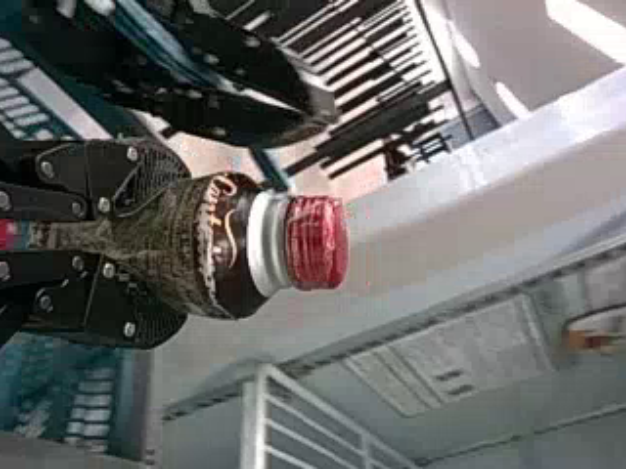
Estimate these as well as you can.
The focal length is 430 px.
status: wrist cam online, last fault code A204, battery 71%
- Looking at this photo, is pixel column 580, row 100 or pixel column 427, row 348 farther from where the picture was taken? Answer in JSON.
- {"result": "pixel column 427, row 348"}
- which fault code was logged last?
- A204
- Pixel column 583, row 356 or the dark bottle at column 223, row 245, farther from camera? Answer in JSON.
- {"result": "pixel column 583, row 356"}
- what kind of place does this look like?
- It looks like an indoor space with pale surfaces and slatted or barred structures around.
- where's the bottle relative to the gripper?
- The bottle is held between the black gripper's jaws.
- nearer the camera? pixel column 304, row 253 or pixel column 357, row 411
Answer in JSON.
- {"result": "pixel column 304, row 253"}
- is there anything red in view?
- Yes, there is.
